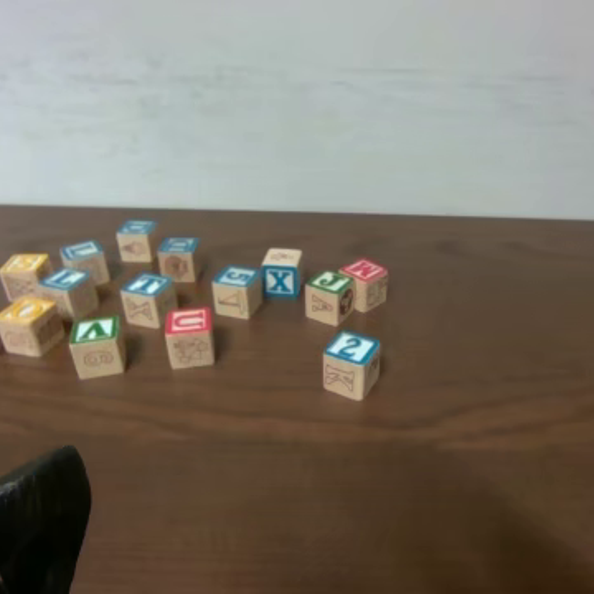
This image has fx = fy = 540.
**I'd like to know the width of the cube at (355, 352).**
37 mm

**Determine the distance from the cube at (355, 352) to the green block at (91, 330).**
180 mm

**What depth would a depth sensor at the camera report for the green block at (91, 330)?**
361 mm

